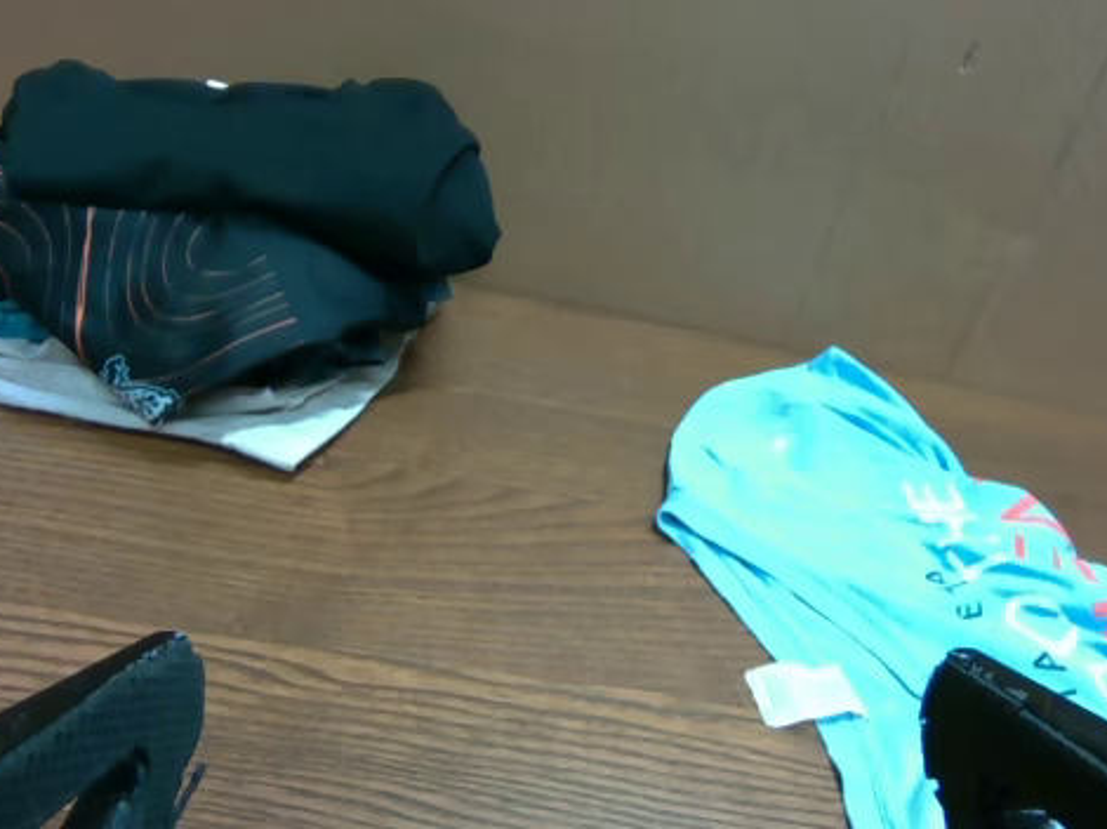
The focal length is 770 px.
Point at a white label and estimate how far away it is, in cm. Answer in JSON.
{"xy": [799, 691], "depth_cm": 32.2}
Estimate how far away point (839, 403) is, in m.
0.537
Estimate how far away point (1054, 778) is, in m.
0.072
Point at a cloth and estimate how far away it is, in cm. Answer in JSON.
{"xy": [349, 158], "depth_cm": 38.6}
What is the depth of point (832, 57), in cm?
52.5
